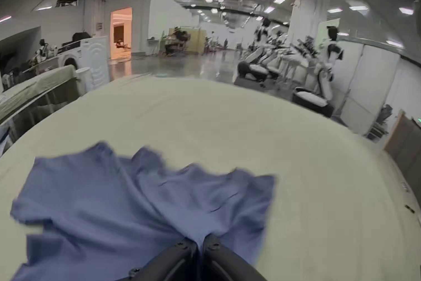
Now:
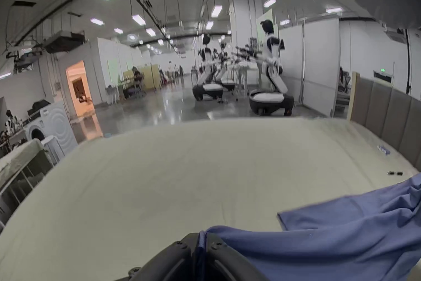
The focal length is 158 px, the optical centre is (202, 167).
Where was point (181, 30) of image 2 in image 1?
[239, 5]
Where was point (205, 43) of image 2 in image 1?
[264, 25]
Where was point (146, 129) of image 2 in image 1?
[205, 80]
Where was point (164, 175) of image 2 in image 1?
[242, 125]
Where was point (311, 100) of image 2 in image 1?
[348, 117]
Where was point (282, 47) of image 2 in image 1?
[340, 58]
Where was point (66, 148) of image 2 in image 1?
[98, 83]
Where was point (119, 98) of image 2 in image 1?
[158, 52]
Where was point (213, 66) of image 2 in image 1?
[265, 50]
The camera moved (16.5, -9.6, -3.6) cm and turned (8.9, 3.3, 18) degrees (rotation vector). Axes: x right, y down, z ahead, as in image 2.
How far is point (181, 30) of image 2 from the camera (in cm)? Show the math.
In image 1: (239, 5)
Lens distortion: too large to triangulate
Depth by eye ≈ 541.1 cm
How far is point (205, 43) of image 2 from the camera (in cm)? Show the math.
In image 1: (264, 25)
Lens distortion: too large to triangulate
Depth by eye ≈ 284.9 cm
